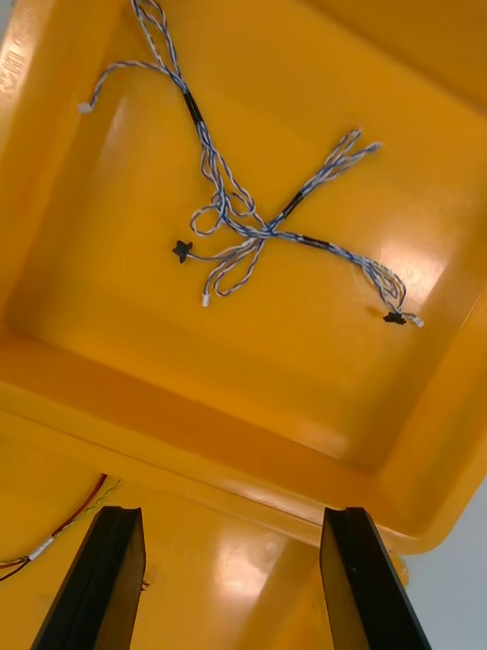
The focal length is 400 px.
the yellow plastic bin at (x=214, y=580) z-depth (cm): 32.5
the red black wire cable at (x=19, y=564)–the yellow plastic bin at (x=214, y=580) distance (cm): 15.2
